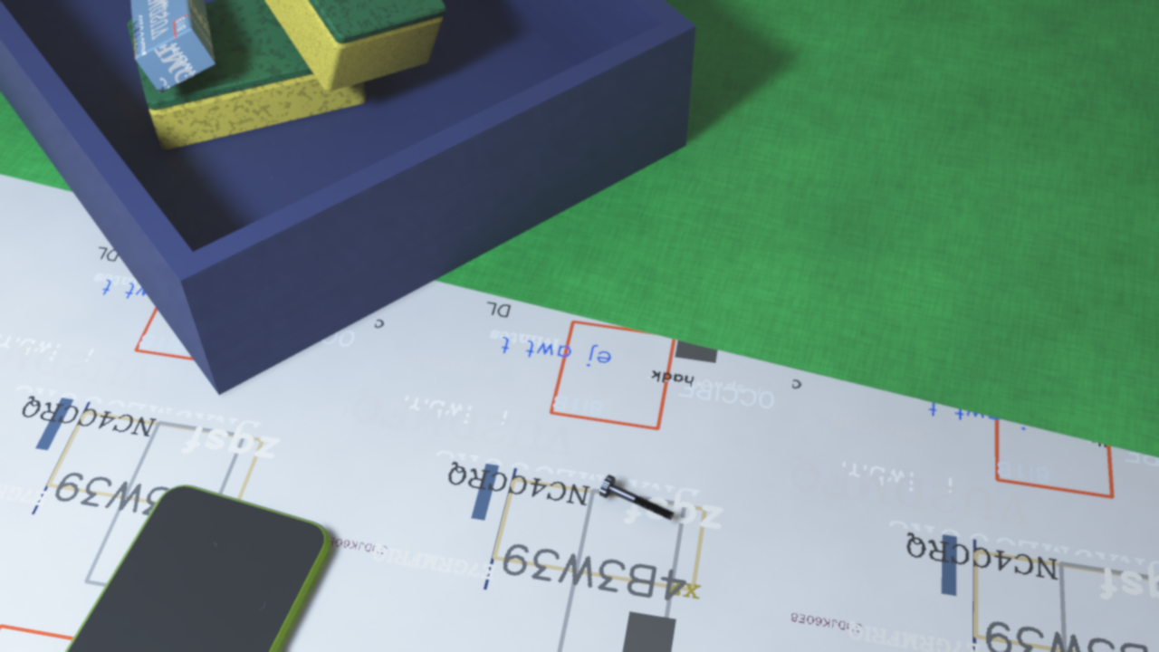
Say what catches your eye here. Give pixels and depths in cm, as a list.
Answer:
- box [171,40]: 63.4 cm

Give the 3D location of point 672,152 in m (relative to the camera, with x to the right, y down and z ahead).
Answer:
(0.046, -0.086, 0.693)

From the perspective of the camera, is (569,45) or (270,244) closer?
(270,244)

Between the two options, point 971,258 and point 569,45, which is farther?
point 569,45

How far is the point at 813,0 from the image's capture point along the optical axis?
2.527 feet

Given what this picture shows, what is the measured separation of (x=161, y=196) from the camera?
0.670 meters

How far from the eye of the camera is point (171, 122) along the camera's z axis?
67.6cm

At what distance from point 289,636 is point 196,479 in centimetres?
8.6

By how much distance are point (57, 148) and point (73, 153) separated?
42 millimetres

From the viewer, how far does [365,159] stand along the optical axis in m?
0.686

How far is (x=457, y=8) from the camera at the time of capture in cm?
76.1

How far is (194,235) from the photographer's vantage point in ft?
2.144

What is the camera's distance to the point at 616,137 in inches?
25.81

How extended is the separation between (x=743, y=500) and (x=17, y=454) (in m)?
0.302

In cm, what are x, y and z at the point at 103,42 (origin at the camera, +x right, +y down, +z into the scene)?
(-25.4, -15.2, 74.3)

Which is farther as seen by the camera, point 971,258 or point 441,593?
point 971,258

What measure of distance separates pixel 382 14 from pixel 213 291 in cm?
17.2

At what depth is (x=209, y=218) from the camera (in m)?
0.661
